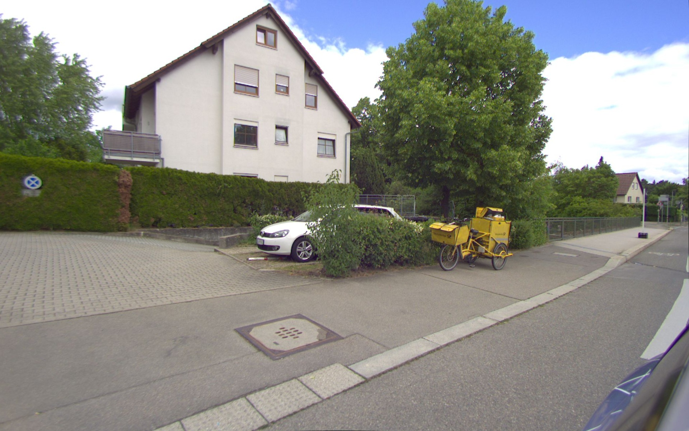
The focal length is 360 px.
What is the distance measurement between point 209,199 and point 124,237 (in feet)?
12.4

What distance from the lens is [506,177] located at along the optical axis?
1098cm

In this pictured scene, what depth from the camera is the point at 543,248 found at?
43.7 ft

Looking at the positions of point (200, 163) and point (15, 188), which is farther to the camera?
point (200, 163)

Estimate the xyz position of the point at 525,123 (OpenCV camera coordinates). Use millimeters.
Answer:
(6327, -2890, 12108)

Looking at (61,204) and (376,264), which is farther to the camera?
(61,204)

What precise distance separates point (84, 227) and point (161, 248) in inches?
174

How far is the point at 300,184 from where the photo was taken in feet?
58.6

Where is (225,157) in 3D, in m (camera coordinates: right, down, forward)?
(-5.81, -2.65, 18.09)

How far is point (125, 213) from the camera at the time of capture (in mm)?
13283

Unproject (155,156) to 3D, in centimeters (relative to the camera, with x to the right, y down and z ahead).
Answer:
(-844, -239, 1627)

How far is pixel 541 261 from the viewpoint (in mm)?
10557

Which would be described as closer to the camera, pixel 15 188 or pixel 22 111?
pixel 15 188

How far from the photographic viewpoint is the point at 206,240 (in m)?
15.0

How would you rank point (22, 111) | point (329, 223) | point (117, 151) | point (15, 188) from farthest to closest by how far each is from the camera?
point (22, 111) → point (117, 151) → point (15, 188) → point (329, 223)

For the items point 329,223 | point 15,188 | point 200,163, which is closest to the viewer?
point 329,223

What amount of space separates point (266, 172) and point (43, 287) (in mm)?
14187

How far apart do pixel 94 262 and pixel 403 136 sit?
820 cm

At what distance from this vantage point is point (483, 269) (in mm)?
8556

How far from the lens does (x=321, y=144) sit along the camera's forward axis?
71.8 ft

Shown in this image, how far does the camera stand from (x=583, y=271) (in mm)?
9190

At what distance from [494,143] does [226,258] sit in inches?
344

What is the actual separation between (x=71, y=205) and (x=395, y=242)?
11.3 m
